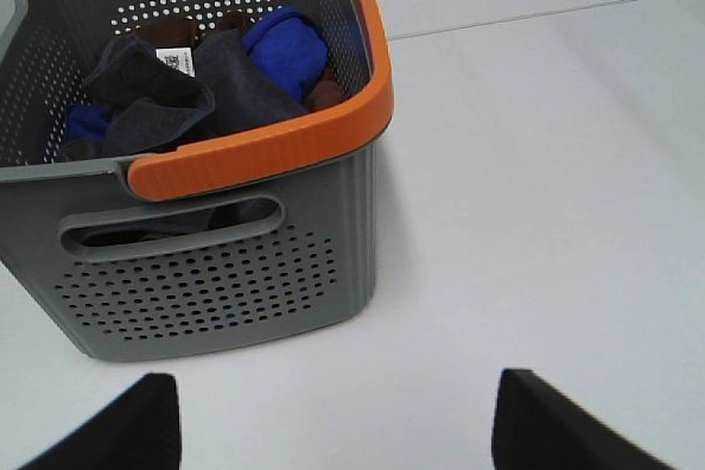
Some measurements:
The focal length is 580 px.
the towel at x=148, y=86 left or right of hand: left
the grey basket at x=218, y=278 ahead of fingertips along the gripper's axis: 23.1cm
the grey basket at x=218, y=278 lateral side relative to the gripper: left
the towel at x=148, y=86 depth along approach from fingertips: 35.2cm
